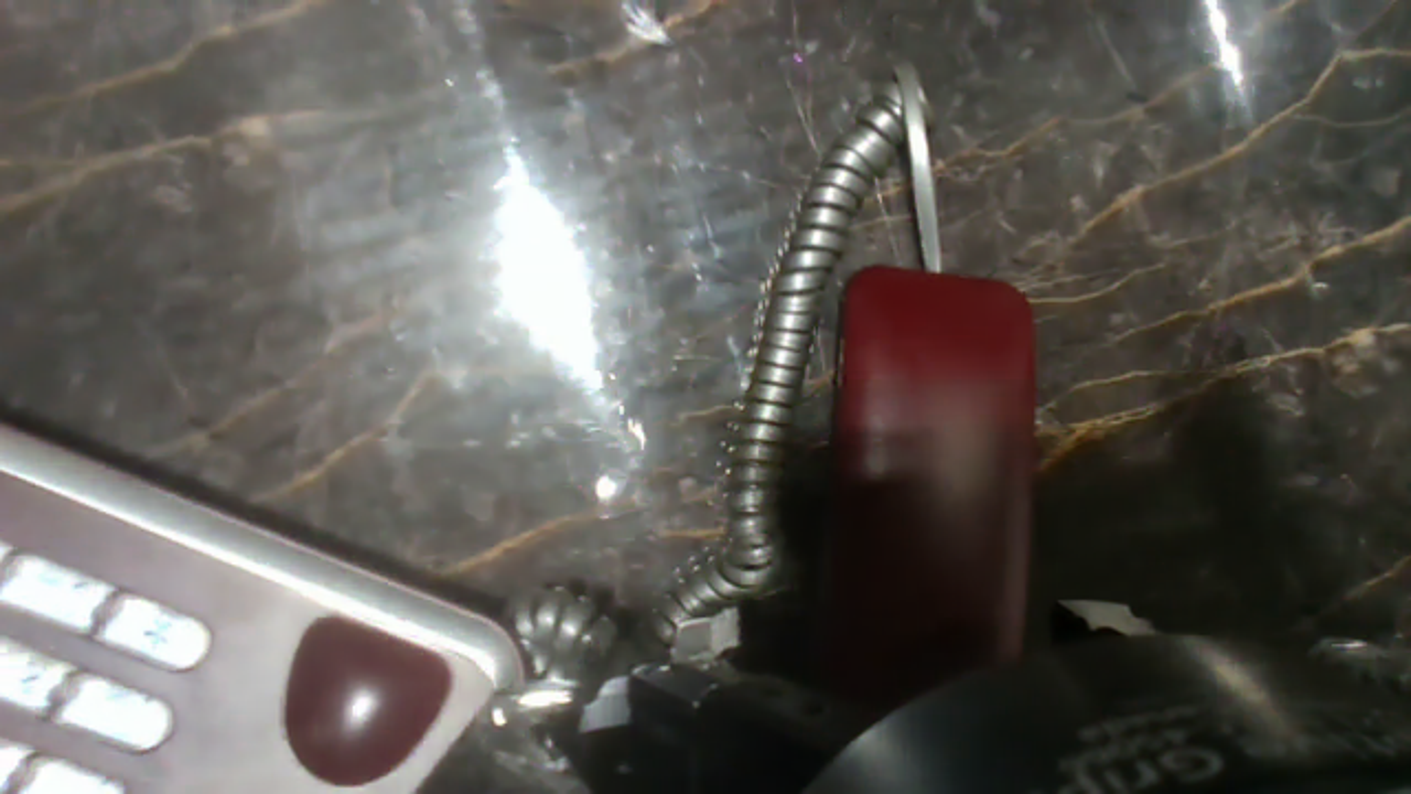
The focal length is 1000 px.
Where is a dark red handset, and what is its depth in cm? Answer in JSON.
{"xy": [933, 411], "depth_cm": 23.7}
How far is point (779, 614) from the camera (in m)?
0.264
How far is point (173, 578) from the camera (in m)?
0.225
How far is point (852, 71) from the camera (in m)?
0.263
